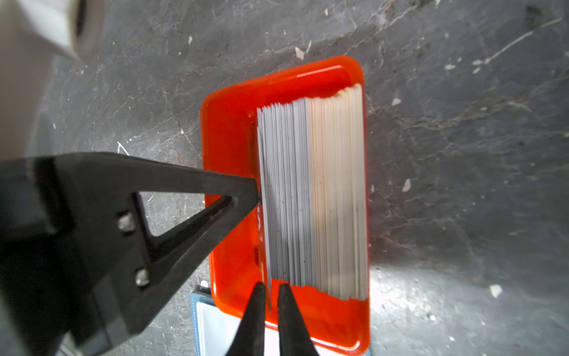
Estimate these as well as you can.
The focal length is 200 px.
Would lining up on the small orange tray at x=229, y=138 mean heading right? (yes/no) No.
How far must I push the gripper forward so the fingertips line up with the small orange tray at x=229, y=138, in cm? About 7.4 cm along the axis.
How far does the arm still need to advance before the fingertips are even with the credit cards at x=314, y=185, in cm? Something like 2.1 cm.
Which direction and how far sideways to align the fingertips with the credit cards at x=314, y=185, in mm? It comes to 21 mm right.
